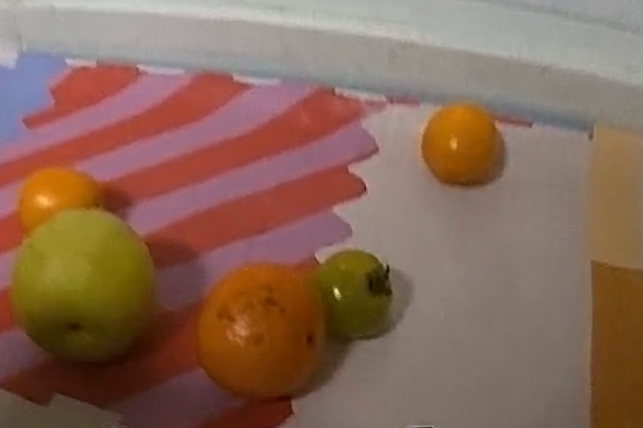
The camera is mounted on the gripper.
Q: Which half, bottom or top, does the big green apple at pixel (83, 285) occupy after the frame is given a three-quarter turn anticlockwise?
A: Top
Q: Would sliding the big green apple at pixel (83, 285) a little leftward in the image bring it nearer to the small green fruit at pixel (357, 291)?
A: No
